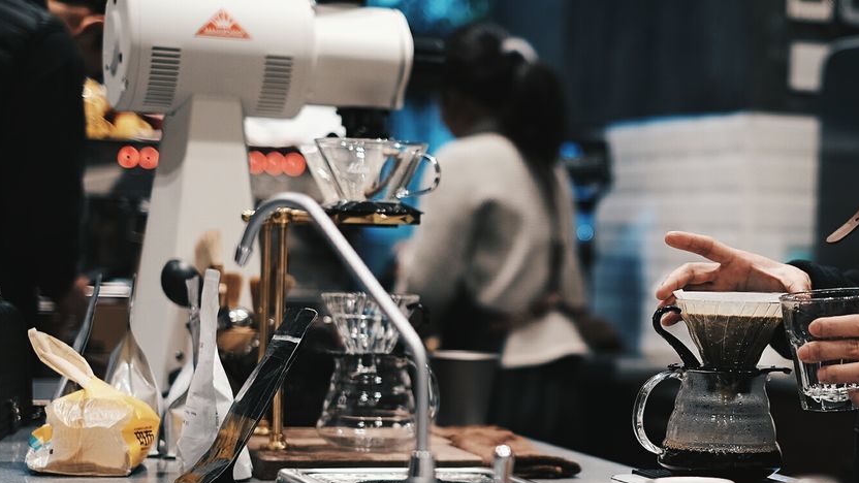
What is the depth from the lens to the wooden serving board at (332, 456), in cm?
237.9
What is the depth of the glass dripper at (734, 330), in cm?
191.6
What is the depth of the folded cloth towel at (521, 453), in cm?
246.5
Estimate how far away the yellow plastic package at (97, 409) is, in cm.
225.2
